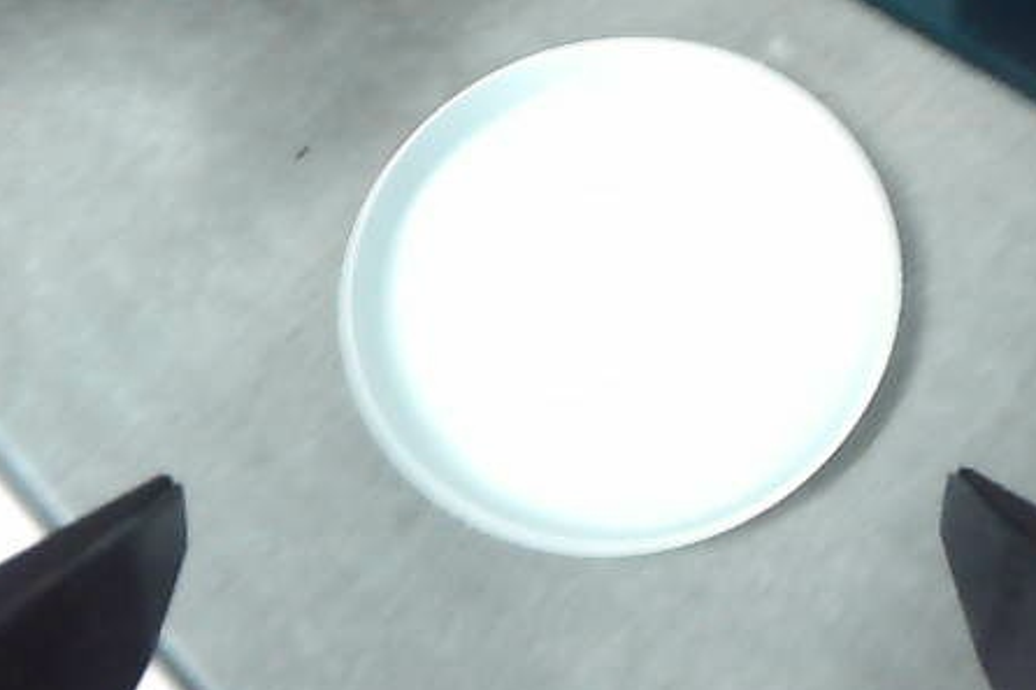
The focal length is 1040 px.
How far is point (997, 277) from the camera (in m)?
0.342
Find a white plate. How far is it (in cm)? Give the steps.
Pixel: (621, 291)
Edge pixels: (342, 297), (900, 297)
Size in the image = 900 − 342 = 558 px
True size ≈ 18.5 cm
Distance from the camera = focal length × true size ÷ size in the image = 1040 × 18.5 ÷ 558 = 34.5 cm
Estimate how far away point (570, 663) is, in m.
0.318
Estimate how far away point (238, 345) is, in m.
0.381
